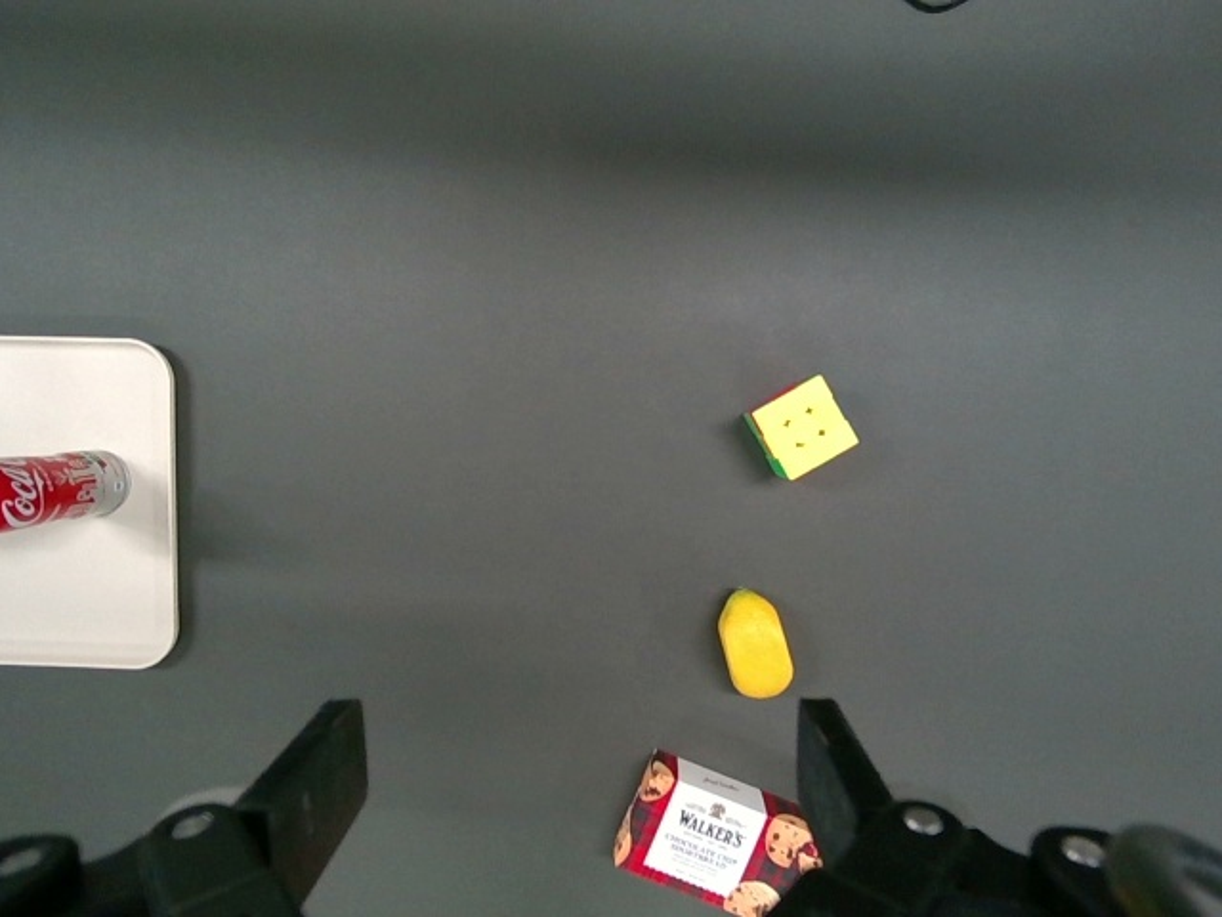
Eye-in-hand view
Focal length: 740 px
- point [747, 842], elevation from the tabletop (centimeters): 4.0
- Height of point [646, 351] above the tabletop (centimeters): 0.0
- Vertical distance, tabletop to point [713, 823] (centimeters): 4.0
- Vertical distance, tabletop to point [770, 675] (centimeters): 4.8
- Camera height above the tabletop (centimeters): 58.1
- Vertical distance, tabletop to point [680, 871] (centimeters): 4.0
